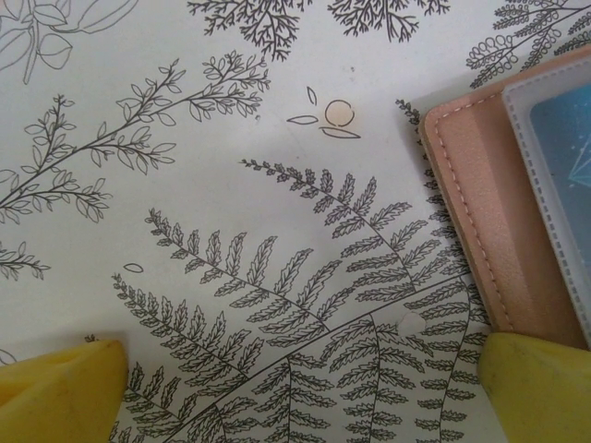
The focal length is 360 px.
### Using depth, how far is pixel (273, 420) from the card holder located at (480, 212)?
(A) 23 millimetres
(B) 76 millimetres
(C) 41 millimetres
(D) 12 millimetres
B

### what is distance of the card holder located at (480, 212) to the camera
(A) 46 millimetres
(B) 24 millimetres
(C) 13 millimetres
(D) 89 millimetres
D

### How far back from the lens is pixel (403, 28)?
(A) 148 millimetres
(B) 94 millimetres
B

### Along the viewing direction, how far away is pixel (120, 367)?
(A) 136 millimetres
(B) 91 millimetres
B

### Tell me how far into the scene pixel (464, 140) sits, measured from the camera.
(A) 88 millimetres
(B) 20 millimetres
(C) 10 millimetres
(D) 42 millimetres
A

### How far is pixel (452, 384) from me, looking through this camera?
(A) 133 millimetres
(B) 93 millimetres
B

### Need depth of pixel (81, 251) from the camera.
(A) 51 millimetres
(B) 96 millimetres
B

